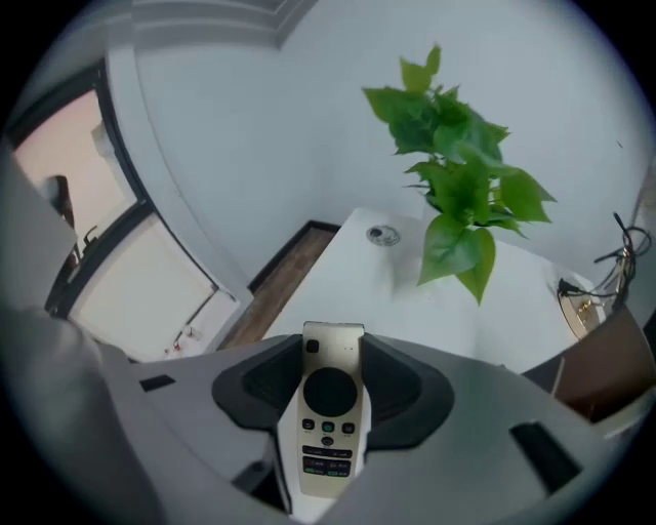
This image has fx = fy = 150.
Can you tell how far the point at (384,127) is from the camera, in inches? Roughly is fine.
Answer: Close to 29 inches.
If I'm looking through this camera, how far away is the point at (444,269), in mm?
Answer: Maybe 135 millimeters.
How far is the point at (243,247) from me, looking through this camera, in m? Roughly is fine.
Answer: About 1.04 meters from the camera.
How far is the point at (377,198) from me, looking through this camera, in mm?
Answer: The camera is 1093 millimeters from the point at (377,198).
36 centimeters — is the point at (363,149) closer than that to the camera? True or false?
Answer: false
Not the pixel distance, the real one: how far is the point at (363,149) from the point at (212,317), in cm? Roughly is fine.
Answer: I get 158 centimeters.
